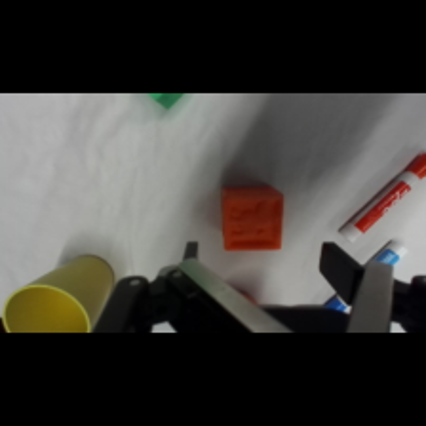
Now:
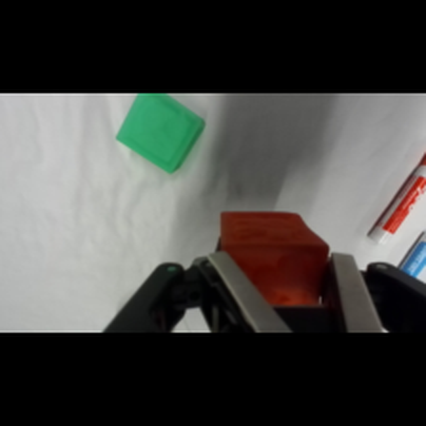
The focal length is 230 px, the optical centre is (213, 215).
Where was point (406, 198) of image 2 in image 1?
[383, 200]
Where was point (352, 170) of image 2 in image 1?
[340, 159]
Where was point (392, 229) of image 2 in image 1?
[364, 228]
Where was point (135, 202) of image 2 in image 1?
[112, 134]
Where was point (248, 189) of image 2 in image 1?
[233, 151]
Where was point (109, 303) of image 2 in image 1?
[58, 239]
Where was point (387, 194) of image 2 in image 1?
[366, 193]
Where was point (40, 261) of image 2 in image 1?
out of view
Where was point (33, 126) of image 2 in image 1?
out of view
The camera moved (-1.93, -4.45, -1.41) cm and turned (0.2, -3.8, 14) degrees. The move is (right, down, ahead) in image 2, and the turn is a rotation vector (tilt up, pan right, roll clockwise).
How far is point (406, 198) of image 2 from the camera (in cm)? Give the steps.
Same point in image 1: (383, 200)
Lens distortion: small
Without the rotation = (383, 200) rotated by (-0.2, 3.8, -14) degrees = (398, 155)
Disparity in y = 155 - 198 = -43 px
Pixels from centre = 155 - 215 = -60 px
Depth = (focal length · move down - pixels from centre · move ahead) / disparity = (230 · (-4.45) - (-60) · (-1.41)) / (-43) = (-1023.5 - 84.6) / (-43) = -1108.1 / (-43) = 25.8 cm
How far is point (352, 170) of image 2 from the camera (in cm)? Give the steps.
Same point in image 1: (340, 159)
Lens distortion: small
Without the rotation = (340, 159) rotated by (-0.2, 3.8, -14) degrees = (342, 126)
Disparity in y = 126 - 170 = -44 px
Pixels from centre = 126 - 215 = -89 px
Depth = (focal length · move down - pixels from centre · move ahead) / disparity = (230 · (-4.45) - (-89) · (-1.41)) / (-44) = (-1023.5 - 125.49) / (-44) = -1148.99 / (-44) = 26.1 cm
